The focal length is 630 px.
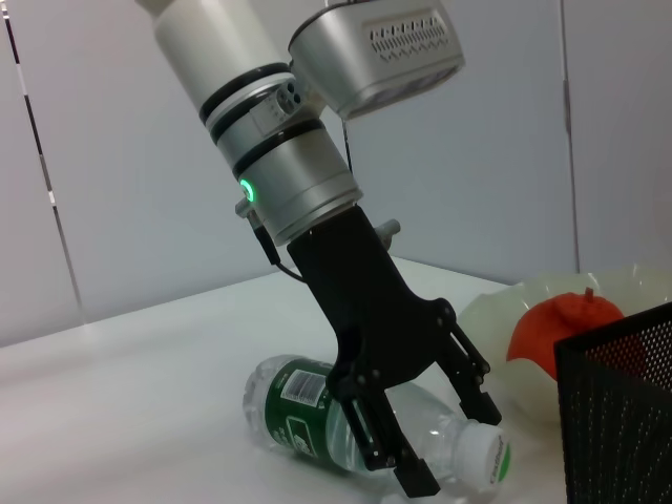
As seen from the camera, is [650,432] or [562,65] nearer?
[650,432]

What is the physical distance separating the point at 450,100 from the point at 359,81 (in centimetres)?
48.0

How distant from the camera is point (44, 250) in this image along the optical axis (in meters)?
0.786

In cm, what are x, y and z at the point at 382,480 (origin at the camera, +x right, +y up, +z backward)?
(2.4, -13.4, -37.8)

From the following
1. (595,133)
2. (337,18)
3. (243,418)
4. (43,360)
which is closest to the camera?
(337,18)

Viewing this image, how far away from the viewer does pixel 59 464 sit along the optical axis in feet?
1.494

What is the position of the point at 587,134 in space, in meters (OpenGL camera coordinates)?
(0.218, 0.106, -0.571)

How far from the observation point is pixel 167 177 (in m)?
0.831

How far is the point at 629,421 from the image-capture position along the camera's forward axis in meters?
0.240

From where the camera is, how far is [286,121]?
29.9cm

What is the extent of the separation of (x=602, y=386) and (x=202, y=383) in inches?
15.20

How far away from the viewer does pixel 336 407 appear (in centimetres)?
37.3

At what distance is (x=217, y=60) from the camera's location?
29.7 cm

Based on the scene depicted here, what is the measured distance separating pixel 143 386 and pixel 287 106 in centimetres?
36.6

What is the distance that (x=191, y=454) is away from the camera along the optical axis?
442 mm

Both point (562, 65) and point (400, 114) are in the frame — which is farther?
point (400, 114)

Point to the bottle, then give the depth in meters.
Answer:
[309, 413], 0.381 meters

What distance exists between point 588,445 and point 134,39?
72.0 cm
